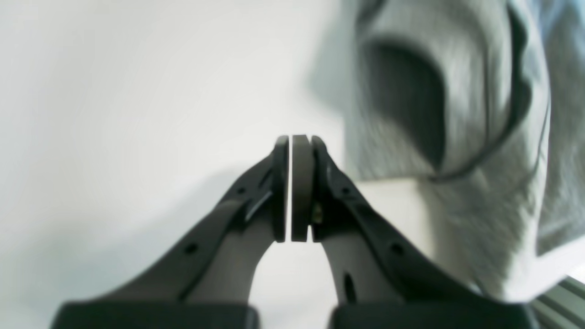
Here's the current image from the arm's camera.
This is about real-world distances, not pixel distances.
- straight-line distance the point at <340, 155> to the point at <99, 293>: 188 millimetres
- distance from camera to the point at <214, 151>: 159 millimetres
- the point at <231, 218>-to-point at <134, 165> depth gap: 84 millimetres
